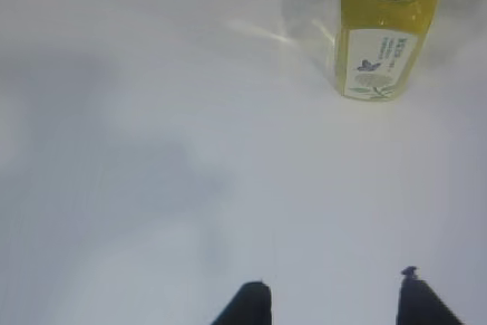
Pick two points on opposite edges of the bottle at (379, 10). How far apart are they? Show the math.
Physical size ≈ 5.7 cm
Opposite edges: (341, 7), (432, 16)
Size in pixels = √((432 - 341)² + (16 - 7)²) = 91 px
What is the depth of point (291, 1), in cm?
48.5
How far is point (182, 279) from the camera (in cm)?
42.9
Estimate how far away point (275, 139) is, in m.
0.456
